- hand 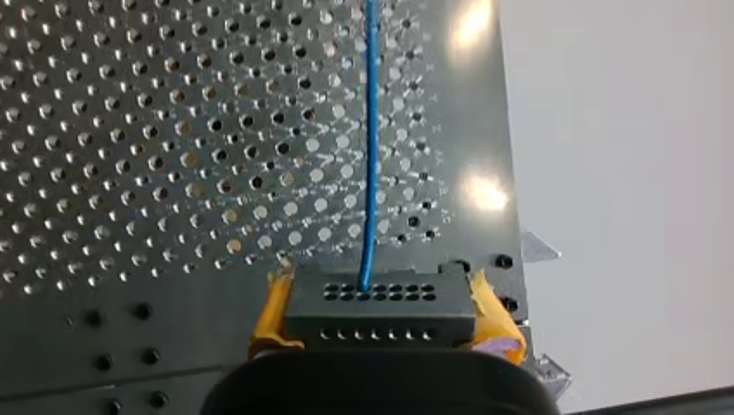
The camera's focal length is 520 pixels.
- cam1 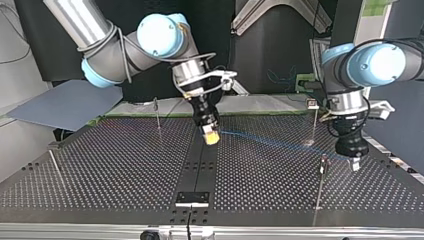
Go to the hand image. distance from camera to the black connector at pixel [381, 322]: 4.3 inches.
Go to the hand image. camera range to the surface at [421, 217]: 13.8 inches.
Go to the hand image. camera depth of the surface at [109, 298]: 13.3 inches.
